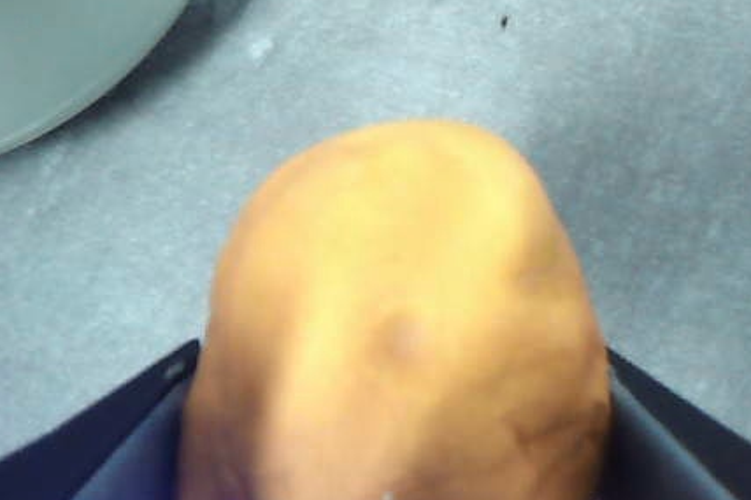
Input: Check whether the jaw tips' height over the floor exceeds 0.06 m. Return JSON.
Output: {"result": true}
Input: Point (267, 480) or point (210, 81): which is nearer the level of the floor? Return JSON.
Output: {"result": "point (210, 81)"}
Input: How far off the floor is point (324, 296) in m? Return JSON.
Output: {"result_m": 0.173}
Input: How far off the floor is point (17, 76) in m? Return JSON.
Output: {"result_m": 0.064}
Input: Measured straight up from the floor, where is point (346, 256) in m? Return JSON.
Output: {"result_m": 0.172}
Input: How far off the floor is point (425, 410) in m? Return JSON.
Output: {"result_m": 0.176}
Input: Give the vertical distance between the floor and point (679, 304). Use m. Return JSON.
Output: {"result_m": 0.000}
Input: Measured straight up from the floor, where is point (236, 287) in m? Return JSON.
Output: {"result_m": 0.165}
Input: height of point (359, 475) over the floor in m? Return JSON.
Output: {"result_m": 0.178}
